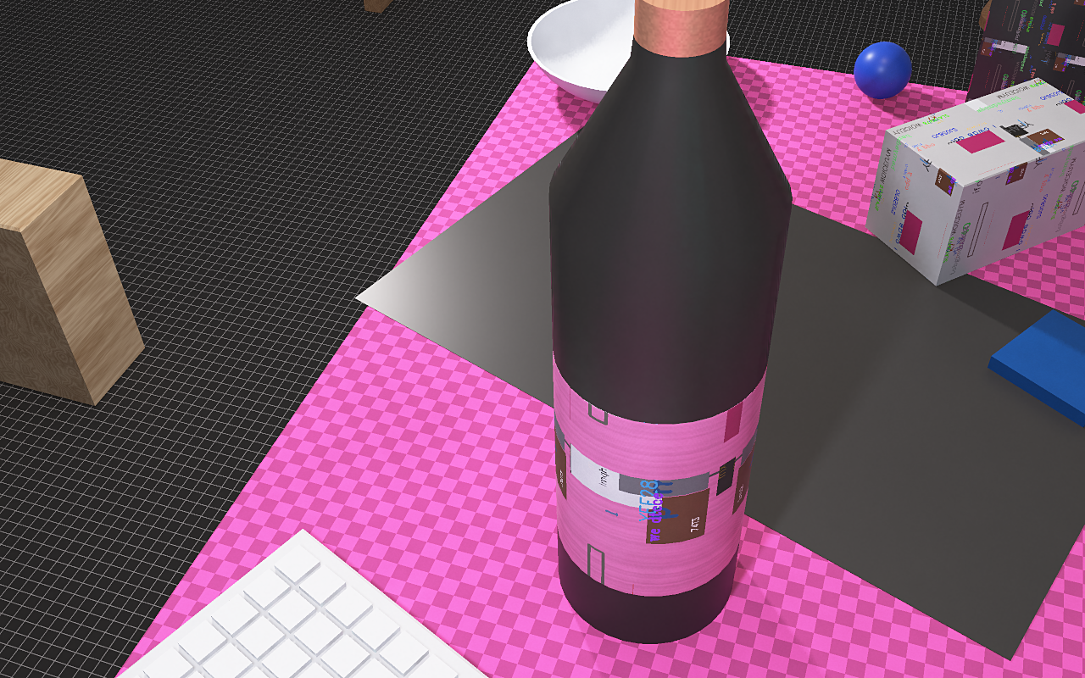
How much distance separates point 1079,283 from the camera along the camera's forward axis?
0.72m

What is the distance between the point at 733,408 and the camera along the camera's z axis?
0.44 meters

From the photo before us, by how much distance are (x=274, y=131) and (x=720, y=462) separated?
2240mm

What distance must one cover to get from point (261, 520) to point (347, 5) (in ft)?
8.45

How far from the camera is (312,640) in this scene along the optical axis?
0.53 metres

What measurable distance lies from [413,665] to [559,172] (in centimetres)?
24.4

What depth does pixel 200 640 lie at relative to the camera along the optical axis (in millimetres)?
530

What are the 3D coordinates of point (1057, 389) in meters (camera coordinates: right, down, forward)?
(0.290, 0.028, 0.643)

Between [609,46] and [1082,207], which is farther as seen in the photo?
[609,46]

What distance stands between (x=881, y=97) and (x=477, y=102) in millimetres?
1817

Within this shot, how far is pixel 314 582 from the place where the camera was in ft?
1.81

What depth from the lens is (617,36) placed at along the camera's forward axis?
946 millimetres

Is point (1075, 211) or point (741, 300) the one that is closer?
point (741, 300)

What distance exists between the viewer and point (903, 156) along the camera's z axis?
27.90 inches

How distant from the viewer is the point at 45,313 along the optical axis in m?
1.79

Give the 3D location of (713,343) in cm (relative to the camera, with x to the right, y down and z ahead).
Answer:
(6.1, 0.2, 41.0)

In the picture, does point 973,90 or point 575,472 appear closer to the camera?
point 575,472
